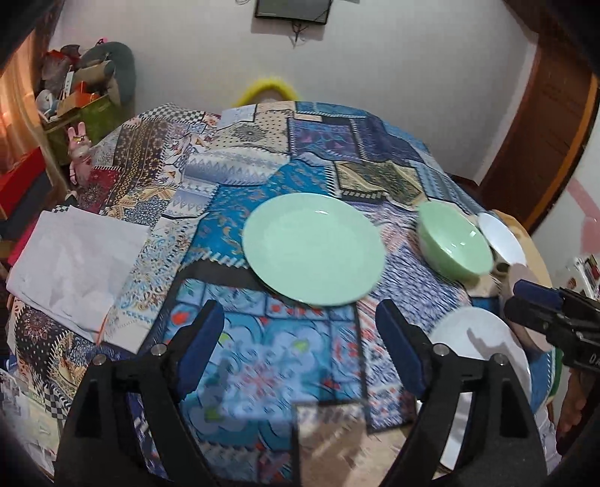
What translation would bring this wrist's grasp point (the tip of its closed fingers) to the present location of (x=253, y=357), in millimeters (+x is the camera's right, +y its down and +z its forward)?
(-41, 67, 53)

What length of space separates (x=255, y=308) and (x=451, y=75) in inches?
73.51

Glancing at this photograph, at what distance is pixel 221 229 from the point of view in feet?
0.884

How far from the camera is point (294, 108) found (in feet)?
2.117

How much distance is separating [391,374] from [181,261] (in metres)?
0.276

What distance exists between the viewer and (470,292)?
0.244m

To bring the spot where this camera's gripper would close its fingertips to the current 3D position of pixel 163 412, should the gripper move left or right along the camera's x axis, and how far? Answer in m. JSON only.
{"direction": "left", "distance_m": 0.037}

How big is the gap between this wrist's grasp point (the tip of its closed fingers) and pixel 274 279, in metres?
0.107

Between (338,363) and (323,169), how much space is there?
33.8 centimetres

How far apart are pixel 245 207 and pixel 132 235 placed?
0.882ft

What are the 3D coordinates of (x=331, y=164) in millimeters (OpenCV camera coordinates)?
(62, -154, 436)

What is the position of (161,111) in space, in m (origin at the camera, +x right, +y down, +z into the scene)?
(-0.466, -0.437, 0.577)

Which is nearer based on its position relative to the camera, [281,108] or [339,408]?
[339,408]

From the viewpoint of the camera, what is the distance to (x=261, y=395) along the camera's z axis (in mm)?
160

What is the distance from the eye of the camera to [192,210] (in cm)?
39.1

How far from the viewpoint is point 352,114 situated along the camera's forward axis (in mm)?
663

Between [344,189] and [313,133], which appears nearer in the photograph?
[344,189]

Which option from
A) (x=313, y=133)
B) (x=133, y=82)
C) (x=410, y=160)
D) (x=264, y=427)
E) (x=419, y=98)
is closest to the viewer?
(x=264, y=427)

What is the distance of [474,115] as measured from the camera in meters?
1.272

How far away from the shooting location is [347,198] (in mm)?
357

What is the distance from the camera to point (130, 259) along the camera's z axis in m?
0.346

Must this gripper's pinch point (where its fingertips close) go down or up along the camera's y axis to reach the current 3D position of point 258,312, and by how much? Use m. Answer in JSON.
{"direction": "down", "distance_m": 0.034}

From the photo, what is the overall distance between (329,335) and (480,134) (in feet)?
7.375

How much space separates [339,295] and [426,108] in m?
1.691

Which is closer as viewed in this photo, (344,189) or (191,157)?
(344,189)

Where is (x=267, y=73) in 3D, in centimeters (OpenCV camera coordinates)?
(-19.2, -97.2, 105.7)

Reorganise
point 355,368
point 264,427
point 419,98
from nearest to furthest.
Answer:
point 264,427 → point 355,368 → point 419,98
